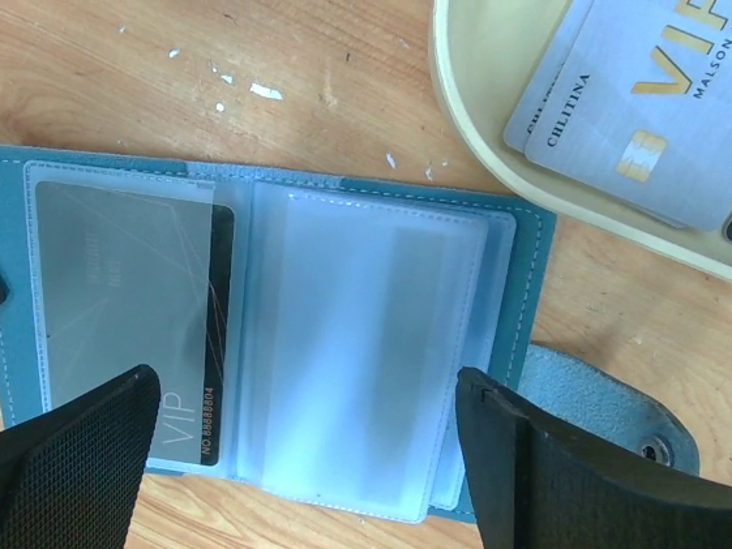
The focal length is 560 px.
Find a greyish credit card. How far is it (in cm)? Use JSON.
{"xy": [132, 253], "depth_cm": 15.1}
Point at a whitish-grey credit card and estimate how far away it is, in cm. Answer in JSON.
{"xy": [689, 77], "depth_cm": 13.2}
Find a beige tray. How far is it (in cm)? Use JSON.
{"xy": [489, 33], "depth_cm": 14.0}
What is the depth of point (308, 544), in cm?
19.9
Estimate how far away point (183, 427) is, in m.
0.17
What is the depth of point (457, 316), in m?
0.15
